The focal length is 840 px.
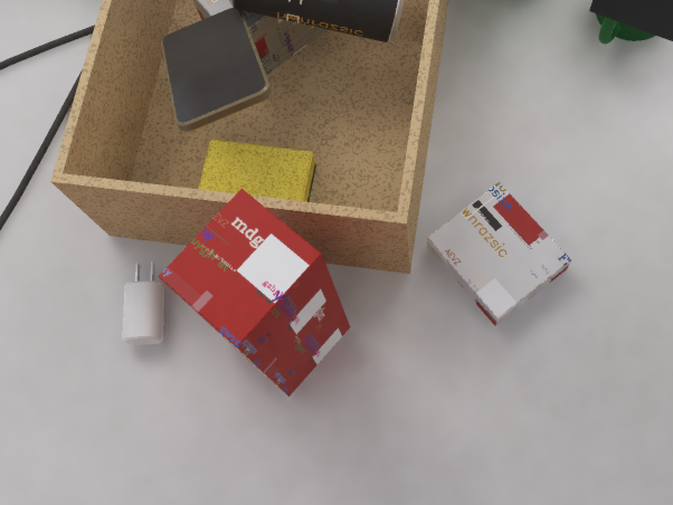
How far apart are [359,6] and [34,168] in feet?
1.064

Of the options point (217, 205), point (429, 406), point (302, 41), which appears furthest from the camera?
point (302, 41)

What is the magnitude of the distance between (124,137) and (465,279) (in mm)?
309

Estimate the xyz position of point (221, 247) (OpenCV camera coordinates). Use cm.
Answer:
(-6.8, -0.3, 50.2)

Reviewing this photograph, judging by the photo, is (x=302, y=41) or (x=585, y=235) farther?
(x=302, y=41)

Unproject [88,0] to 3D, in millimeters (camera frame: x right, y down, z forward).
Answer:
(-236, -241, 802)

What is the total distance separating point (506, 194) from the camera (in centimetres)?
66.9

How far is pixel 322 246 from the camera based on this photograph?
0.652 metres

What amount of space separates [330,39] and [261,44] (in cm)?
7.8

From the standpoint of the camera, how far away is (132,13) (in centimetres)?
69.5

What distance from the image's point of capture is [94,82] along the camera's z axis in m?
0.643

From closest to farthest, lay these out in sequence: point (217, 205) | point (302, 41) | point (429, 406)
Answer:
point (217, 205) → point (429, 406) → point (302, 41)

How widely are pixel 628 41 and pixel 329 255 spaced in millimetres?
326

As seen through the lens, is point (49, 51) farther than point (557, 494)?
Yes

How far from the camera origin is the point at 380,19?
0.647m

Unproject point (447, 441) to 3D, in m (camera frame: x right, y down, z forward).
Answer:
(0.085, 0.145, 0.641)

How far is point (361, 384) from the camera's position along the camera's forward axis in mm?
661

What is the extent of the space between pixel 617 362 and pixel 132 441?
384mm

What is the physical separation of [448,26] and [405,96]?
81mm

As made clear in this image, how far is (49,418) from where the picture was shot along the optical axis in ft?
2.228

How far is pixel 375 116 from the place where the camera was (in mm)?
729

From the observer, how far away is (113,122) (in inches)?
26.98
